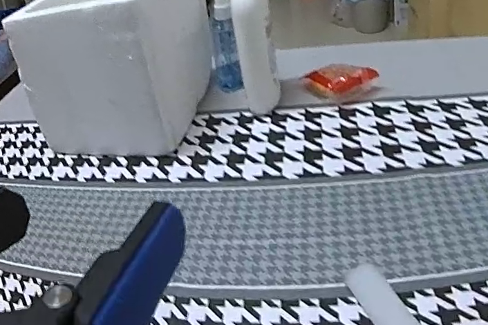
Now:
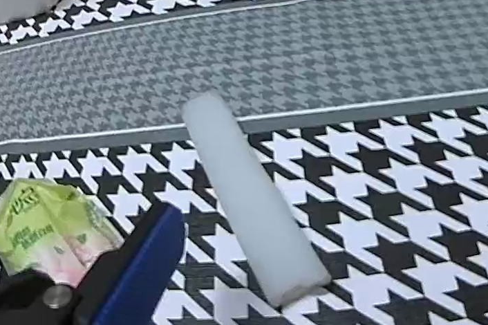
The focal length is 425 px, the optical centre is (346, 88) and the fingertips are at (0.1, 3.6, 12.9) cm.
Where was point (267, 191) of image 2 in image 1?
out of view
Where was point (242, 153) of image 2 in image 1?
[401, 309]
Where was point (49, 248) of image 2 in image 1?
out of view
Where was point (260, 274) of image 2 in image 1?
out of view
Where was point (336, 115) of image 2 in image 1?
[457, 278]
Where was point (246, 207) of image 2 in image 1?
out of view
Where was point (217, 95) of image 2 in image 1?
[369, 264]
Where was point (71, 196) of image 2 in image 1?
out of view
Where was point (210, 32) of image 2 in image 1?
[343, 203]
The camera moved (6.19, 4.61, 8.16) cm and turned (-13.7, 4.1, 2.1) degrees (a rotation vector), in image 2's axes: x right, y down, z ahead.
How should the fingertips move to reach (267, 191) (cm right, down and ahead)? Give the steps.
Same point in image 1: out of view, so can't triangulate
Depth by eye ≈ 15.6 cm
Right of the camera ≈ -3.0 cm
Down from the camera ≈ 3.9 cm
From the fingertips = (right, down, depth) - fingertips = (-3.0, 3.9, 15.6) - (0.1, 3.6, 12.9) = (-3.1, 0.3, 2.7) cm
Would the fingertips close on that exact spot? no
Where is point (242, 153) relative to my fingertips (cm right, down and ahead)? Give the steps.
Same point in image 1: (401, 309)
Lens distortion: too large to triangulate
Depth by eye ≈ 16.9 cm
Right of the camera ≈ -4.3 cm
Down from the camera ≈ 2.7 cm
From the fingertips = (right, down, depth) - fingertips = (-4.3, 2.7, 16.9) - (0.1, 3.6, 12.9) = (-4.4, -0.9, 4.0) cm
Would the fingertips close on that exact spot? no
